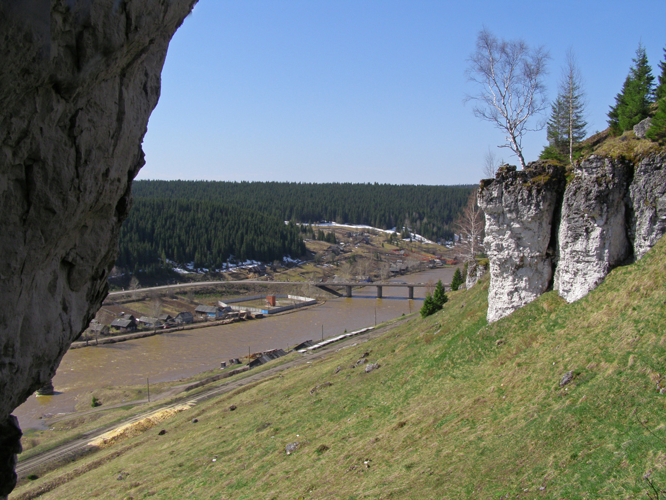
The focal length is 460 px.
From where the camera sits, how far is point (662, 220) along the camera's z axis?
16672 mm

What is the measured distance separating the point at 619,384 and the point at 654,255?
668 centimetres

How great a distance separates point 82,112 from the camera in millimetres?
6387

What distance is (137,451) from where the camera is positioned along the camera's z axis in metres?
24.5

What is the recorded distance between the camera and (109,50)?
598 cm

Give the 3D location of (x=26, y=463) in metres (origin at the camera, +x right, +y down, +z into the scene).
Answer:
(-17.73, 12.31, 26.75)

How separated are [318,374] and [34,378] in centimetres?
2247

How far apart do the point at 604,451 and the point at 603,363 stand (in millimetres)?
4217

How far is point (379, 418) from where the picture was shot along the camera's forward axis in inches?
704

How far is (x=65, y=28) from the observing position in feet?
17.5

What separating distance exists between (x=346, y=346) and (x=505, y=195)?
26.4 metres

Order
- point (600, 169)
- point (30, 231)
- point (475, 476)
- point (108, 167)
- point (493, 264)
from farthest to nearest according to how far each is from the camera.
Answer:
1. point (493, 264)
2. point (600, 169)
3. point (475, 476)
4. point (108, 167)
5. point (30, 231)

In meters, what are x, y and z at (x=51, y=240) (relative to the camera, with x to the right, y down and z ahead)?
(-4.01, -0.14, 6.59)

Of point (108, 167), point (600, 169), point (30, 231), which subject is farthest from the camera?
point (600, 169)

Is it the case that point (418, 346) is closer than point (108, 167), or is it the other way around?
point (108, 167)

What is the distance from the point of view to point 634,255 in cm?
1755

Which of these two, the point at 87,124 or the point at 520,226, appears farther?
the point at 520,226

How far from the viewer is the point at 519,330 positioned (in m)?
19.1

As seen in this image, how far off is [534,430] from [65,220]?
12.0 meters

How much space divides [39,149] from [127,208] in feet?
9.43

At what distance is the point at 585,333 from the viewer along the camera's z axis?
623 inches

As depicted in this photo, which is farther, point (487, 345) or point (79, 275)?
point (487, 345)

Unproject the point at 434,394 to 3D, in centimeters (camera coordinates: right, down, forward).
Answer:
(395, 561, 1795)
